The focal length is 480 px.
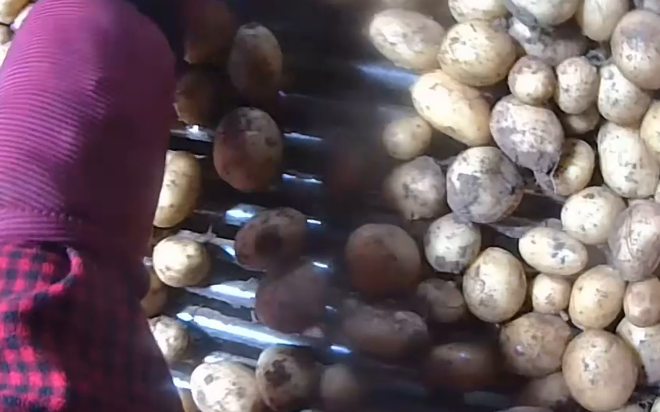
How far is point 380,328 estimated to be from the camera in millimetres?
298

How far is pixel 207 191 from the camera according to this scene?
1.205ft

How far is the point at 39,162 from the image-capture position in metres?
0.156

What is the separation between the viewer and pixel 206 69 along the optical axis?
0.342 meters

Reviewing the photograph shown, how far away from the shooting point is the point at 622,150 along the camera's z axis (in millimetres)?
271

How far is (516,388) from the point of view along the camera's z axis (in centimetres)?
29.9

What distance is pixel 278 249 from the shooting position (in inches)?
12.31
